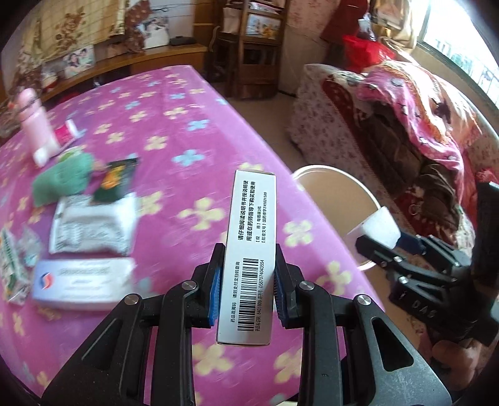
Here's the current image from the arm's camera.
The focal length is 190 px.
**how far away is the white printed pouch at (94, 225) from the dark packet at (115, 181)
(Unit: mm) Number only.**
58

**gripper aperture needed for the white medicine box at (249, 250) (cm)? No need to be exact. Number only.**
3

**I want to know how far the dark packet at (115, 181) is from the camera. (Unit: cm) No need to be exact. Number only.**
19

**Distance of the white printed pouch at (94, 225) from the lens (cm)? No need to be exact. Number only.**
17

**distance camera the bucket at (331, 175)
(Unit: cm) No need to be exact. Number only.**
45

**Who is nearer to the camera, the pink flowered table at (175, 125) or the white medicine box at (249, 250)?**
white medicine box

